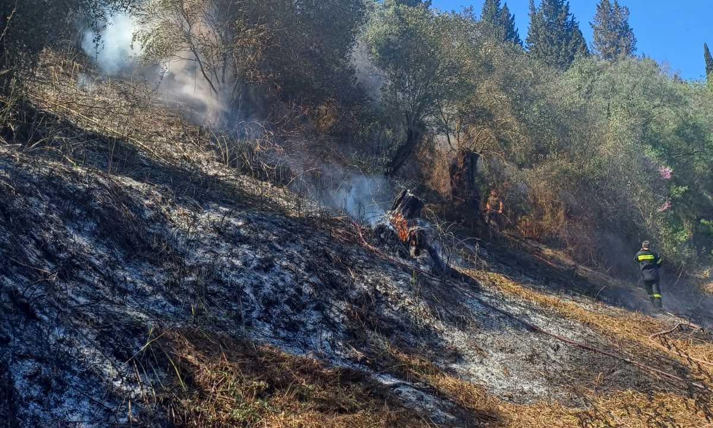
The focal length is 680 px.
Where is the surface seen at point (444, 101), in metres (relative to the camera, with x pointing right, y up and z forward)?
(1.97, 2.52, 15.20)

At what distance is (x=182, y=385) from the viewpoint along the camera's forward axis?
441 cm

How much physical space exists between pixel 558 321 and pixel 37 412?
6381mm

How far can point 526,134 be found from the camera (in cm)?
1759

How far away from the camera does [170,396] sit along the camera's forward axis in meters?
4.31

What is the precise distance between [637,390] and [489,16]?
4536 centimetres

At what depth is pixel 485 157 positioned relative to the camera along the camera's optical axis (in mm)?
17000

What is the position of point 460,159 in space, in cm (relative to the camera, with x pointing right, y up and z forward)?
(237, 124, 1545)

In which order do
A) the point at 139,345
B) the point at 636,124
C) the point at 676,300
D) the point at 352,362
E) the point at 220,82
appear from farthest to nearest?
the point at 636,124 > the point at 676,300 > the point at 220,82 > the point at 352,362 > the point at 139,345

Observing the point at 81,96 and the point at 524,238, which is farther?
the point at 524,238

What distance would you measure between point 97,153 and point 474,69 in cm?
991

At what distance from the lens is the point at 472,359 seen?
267 inches

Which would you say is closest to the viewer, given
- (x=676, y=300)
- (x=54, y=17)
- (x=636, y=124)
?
(x=54, y=17)

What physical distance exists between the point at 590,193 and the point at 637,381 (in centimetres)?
1177

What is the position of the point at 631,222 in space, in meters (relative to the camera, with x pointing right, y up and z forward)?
(7.27, -0.21, 17.81)

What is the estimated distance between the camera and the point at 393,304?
7.33 metres

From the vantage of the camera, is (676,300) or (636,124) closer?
(676,300)

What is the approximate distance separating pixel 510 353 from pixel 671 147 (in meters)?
16.8

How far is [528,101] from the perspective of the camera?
1864cm

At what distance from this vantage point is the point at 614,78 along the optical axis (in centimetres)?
2420

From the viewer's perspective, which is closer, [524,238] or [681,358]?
[681,358]

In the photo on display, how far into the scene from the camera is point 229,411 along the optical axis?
433cm

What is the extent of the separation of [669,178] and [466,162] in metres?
8.33
